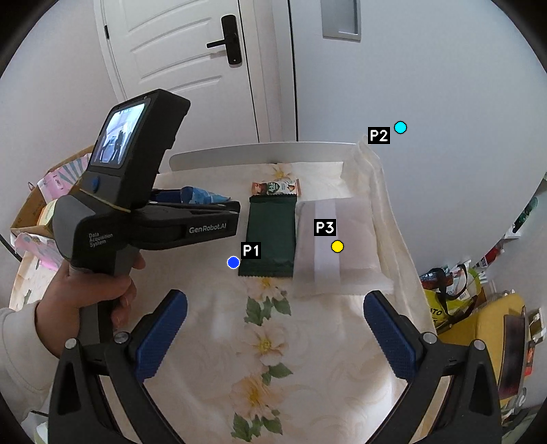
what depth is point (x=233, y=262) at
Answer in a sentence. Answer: The camera sees point (x=233, y=262) at a depth of 7.5 in.
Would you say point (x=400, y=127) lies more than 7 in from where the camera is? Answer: Yes
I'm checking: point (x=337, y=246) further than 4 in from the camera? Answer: Yes
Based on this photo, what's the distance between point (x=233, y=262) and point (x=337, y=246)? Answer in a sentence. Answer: The estimated distance from point (x=337, y=246) to point (x=233, y=262) is 3.7 in.
